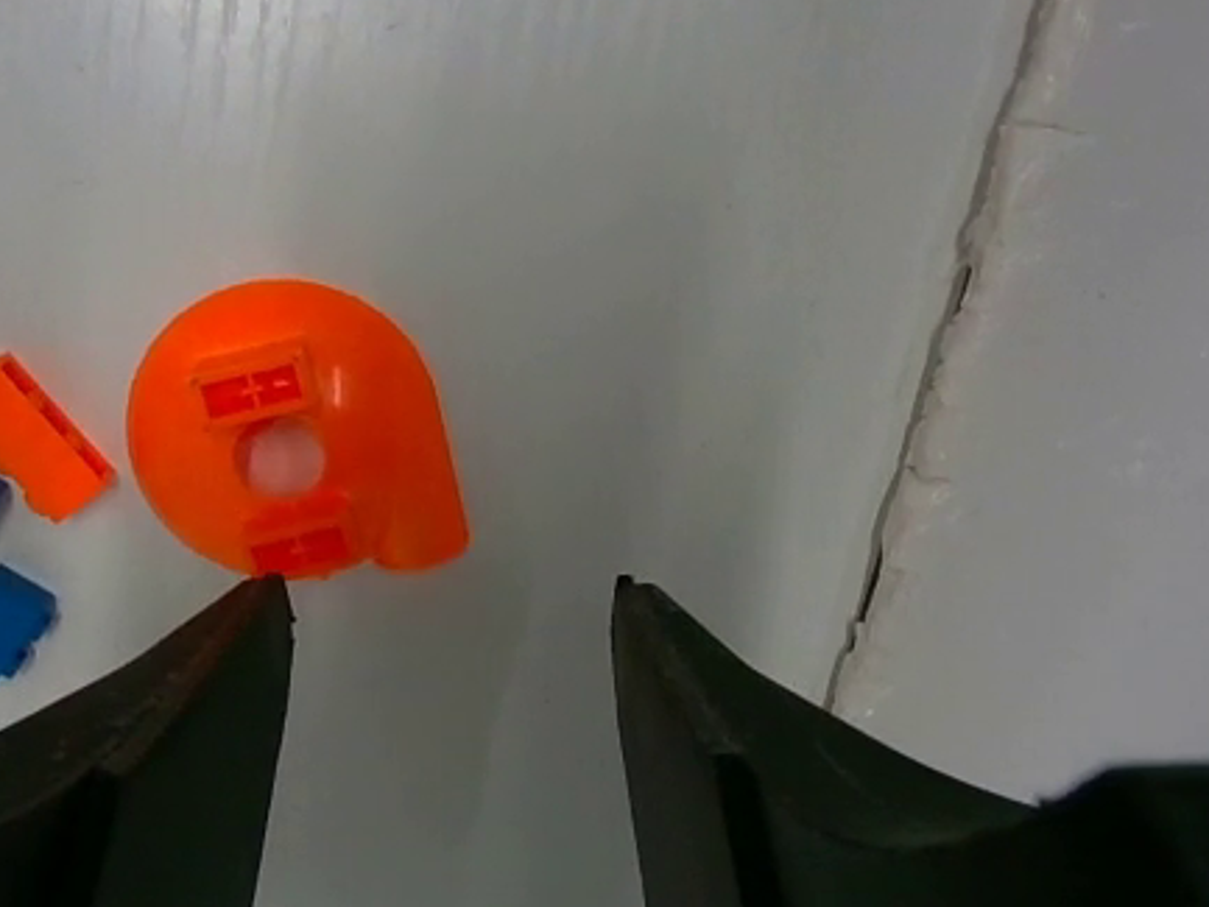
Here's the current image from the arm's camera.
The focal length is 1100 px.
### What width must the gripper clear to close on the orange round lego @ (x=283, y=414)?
1.8 inches

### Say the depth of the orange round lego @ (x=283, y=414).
5.8 inches

